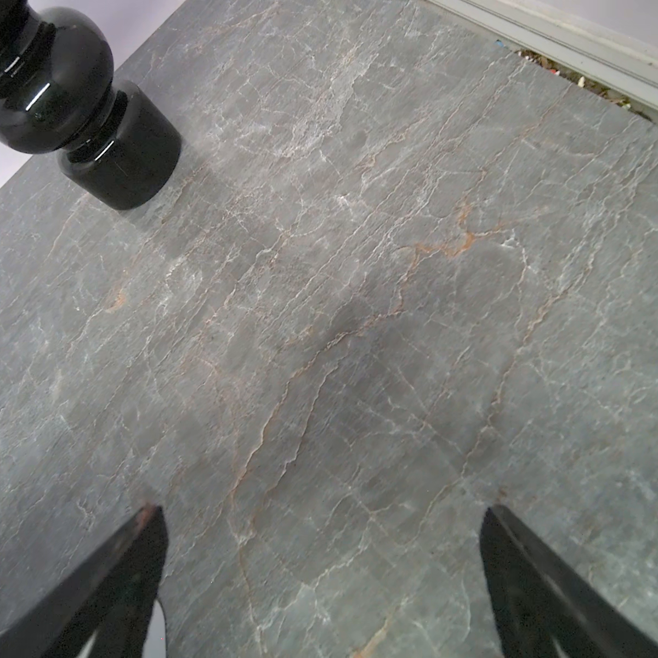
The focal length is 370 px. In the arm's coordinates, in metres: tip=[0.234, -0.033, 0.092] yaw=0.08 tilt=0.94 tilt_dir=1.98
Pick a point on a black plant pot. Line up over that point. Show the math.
Black plant pot: pixel (75, 103)
Where the gripper would land: (397, 515)
Gap right in the image: about -0.176 m
Gap up in the image: about 0.226 m
Image right, in the arm's axes = (cos(yaw), sin(yaw)) = (cos(0.08), sin(0.08)) = (0.997, 0.080)
Image up, in the arm's axes = (-sin(yaw), cos(yaw)) = (-0.080, 0.997)
Move = gap right * image right + gap up * image up = -0.176 * (0.997, 0.080) + 0.226 * (-0.080, 0.997) = (-0.194, 0.211) m
Target = tip + move = (0.234, -0.033) + (-0.194, 0.211) = (0.040, 0.178) m
Length of the move = sqrt((-0.194)^2 + 0.211^2) = 0.287 m
Lined up before moving (within 0.02 m)? 0.287 >= 0.02, so no
